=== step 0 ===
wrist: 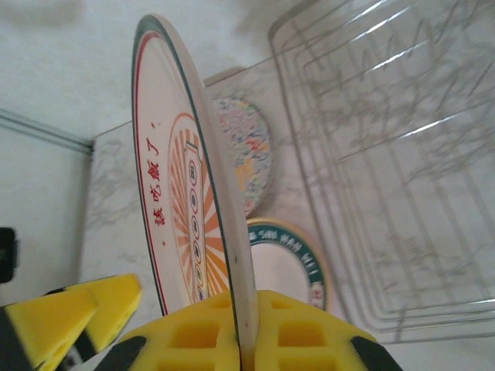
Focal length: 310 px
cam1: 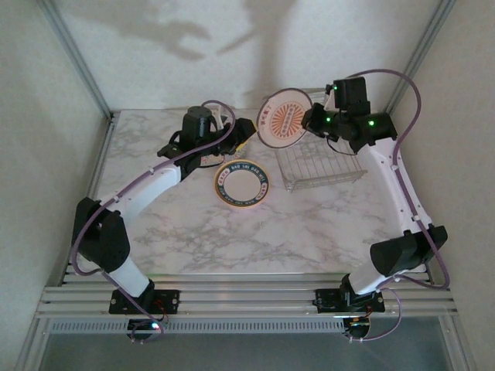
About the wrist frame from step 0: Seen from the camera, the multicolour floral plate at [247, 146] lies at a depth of 50.9 centimetres.
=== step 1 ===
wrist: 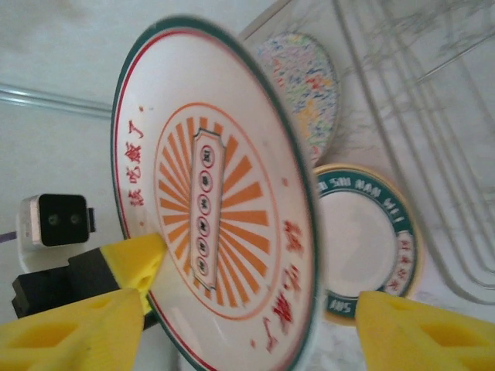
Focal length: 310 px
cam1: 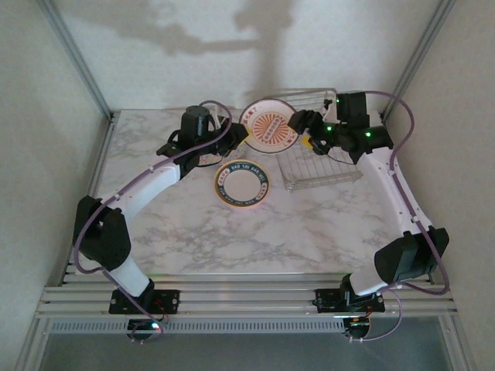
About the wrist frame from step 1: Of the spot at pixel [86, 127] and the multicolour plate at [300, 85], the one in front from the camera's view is the multicolour plate at [300, 85].
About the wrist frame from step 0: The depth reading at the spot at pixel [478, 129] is 34.9 centimetres.
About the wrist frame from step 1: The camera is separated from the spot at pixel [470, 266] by 29.9 centimetres.
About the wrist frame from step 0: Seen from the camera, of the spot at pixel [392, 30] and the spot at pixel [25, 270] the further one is the spot at pixel [25, 270].
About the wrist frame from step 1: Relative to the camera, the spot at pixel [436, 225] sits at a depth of 32.3 centimetres.
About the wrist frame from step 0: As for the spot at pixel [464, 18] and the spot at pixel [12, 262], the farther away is the spot at pixel [464, 18].
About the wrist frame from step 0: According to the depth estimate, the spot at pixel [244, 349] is 6.4 centimetres from the camera.
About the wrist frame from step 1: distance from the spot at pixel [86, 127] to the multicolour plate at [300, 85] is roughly 59.8 centimetres
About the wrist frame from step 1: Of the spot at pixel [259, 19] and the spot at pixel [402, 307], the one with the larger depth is the spot at pixel [259, 19].
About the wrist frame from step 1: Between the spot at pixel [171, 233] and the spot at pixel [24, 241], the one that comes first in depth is the spot at pixel [171, 233].
